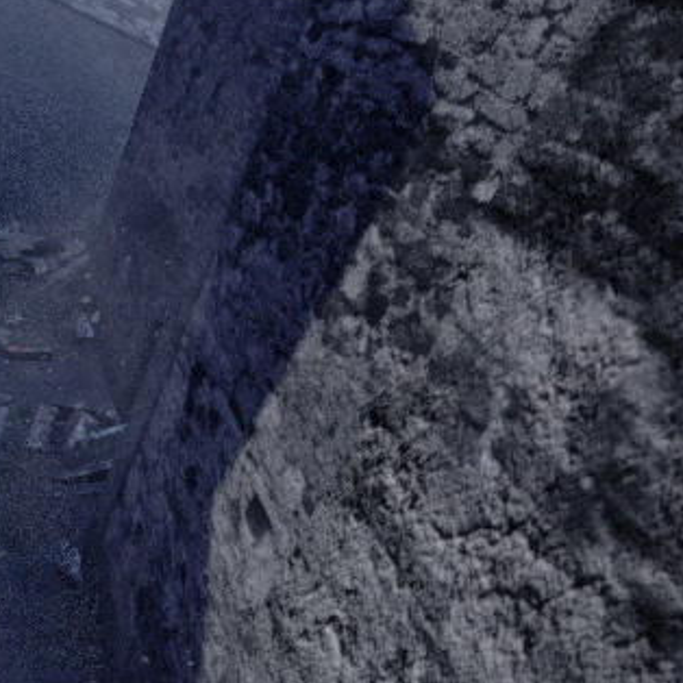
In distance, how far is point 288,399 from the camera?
3.52 meters

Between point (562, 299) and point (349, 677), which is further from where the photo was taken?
point (349, 677)

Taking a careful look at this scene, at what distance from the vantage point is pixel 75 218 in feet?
45.2

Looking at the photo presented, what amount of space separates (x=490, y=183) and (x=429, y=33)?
985 mm

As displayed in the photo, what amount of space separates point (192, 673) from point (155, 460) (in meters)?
1.62

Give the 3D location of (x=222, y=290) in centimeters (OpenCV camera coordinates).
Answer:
(-72, -30, 458)

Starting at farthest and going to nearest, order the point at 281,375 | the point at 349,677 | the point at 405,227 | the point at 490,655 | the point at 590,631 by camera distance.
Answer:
the point at 281,375, the point at 405,227, the point at 349,677, the point at 490,655, the point at 590,631

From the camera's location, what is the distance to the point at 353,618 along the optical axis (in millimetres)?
1022

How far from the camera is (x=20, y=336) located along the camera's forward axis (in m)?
9.23

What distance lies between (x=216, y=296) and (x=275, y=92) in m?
1.32

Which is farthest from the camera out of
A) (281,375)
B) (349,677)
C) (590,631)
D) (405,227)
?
(281,375)

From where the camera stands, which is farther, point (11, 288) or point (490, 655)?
point (11, 288)

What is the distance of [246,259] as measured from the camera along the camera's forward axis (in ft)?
14.3

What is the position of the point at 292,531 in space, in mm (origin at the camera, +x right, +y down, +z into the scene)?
(-211, 892, 3197)

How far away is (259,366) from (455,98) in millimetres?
1748

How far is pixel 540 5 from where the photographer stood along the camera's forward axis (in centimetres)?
257

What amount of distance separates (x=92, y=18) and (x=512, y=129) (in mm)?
27860

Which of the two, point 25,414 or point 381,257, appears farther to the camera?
point 25,414

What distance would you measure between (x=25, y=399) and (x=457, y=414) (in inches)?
319

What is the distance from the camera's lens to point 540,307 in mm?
885

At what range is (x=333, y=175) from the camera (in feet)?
12.0

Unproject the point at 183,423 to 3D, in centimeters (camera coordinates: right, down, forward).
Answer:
(-99, 56, 465)

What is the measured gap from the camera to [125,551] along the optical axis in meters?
5.08
